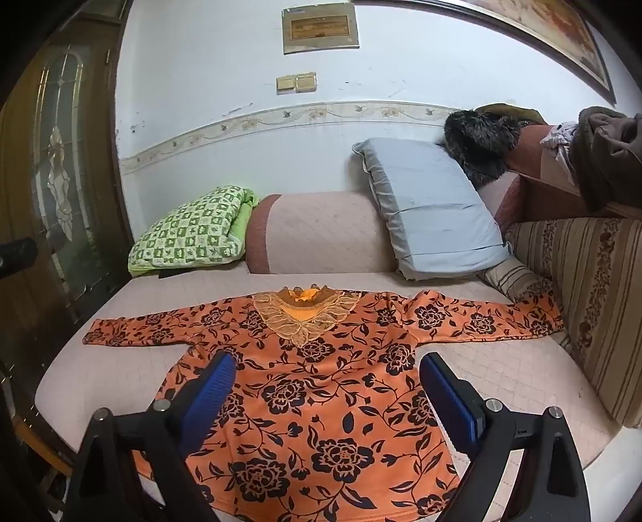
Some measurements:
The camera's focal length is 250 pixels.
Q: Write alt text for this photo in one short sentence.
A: A long-sleeved orange floral top lies spread out on a pale sofa in front of a two-fingered gripper.
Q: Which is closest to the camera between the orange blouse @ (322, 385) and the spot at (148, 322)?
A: the orange blouse @ (322, 385)
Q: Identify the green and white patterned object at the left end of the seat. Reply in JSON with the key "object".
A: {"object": "pillow"}
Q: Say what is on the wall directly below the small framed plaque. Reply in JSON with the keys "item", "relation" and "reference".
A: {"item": "light switch", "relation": "below", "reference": "small framed plaque"}
